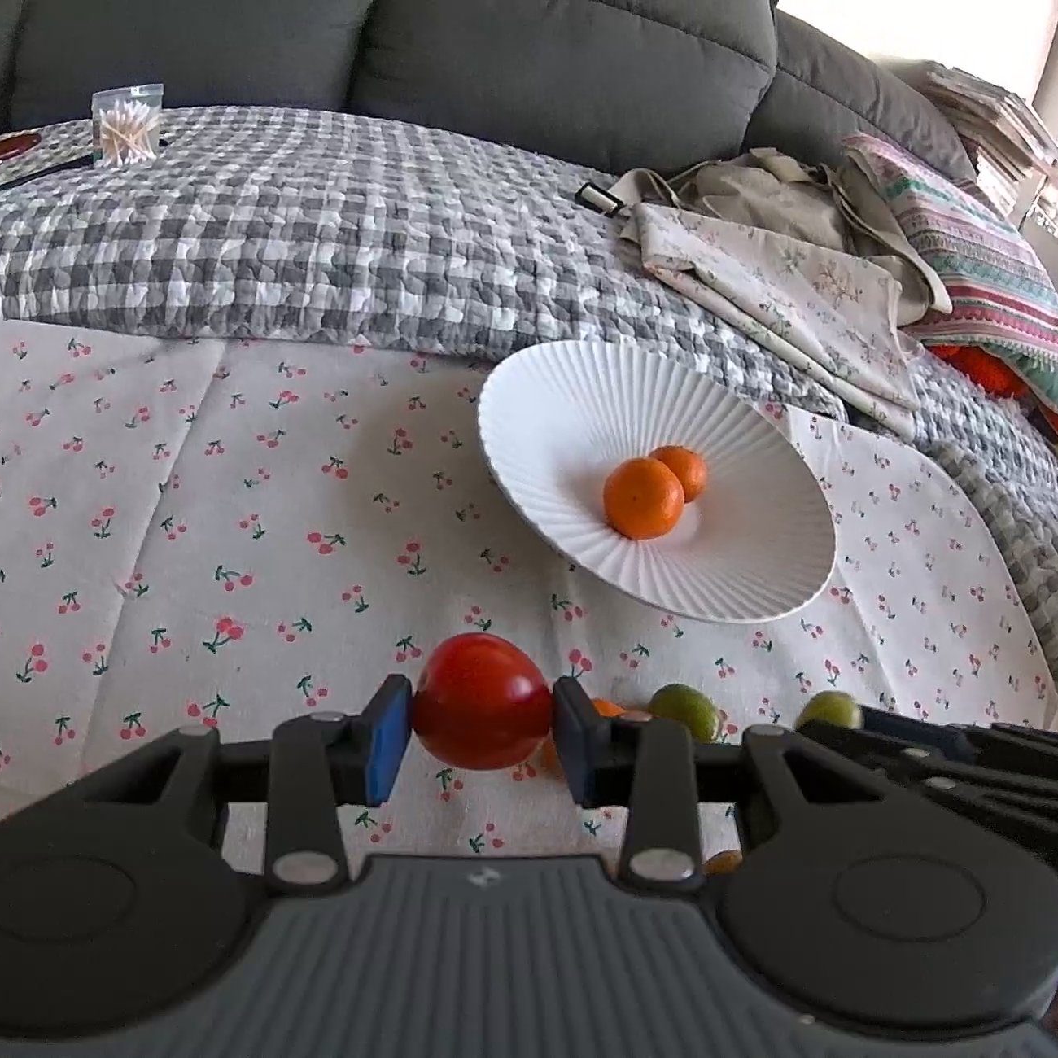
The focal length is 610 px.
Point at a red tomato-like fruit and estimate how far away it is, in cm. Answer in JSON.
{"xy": [483, 706], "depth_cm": 13.5}
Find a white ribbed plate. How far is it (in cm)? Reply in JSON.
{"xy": [565, 409], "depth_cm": 34.4}
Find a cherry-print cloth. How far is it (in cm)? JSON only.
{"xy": [126, 541], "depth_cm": 24.7}
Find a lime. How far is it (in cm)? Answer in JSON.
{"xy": [683, 703], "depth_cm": 23.5}
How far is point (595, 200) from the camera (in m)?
0.551
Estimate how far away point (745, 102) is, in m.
0.657
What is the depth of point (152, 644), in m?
0.221
